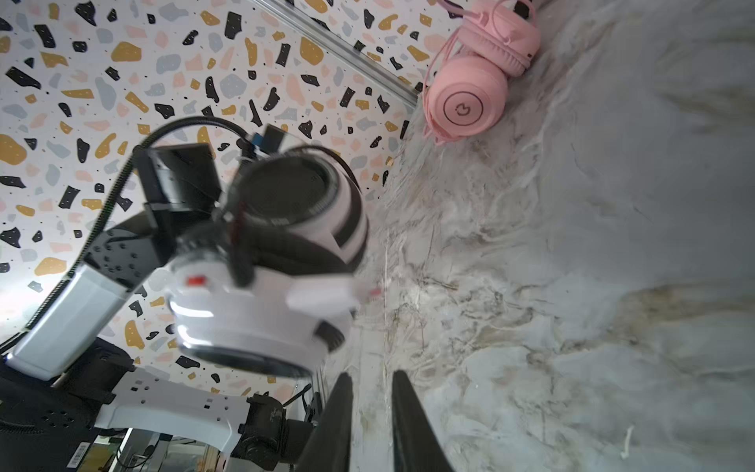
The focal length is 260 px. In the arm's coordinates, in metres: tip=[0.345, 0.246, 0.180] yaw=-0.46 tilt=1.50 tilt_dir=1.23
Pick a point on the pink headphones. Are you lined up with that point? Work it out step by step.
Pink headphones: pixel (465, 97)
Spot straight below the gripper: (626, 467)
Gap right in the image ≈ 0.095 m (as if seen from straight overhead; perspective puts the point's pixel left of the landing spot)
Gap up in the image ≈ 0.316 m
Image right, in the arm's axes = (cos(yaw), sin(yaw)) = (cos(-0.46), sin(-0.46)) = (0.896, -0.444)
Image up, in the arm's axes = (-sin(yaw), cos(yaw)) = (0.444, 0.896)
Move = gap right × image right + gap up × image up = 0.095 × (0.896, -0.444) + 0.316 × (0.444, 0.896) = (0.225, 0.241) m
Goal = tip + move = (0.345, 0.246) + (0.225, 0.241) = (0.570, 0.487) m
Distance to move = √(0.225² + 0.241²) = 0.330 m
Lined up (within 0.02 m)? 0.330 ≥ 0.02, so no
